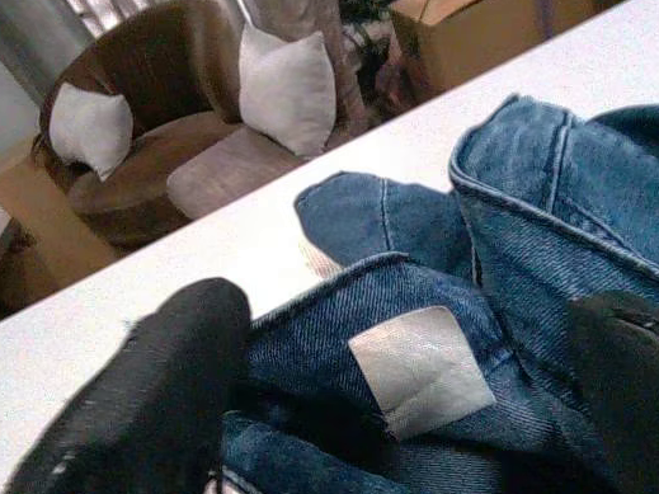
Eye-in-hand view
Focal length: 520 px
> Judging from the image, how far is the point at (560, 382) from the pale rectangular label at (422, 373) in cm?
3.1 cm
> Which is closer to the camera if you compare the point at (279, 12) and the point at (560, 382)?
the point at (560, 382)
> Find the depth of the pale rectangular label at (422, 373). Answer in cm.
12.0 cm
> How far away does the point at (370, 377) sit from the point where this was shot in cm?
11.9 cm
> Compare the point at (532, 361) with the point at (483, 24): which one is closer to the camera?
the point at (532, 361)
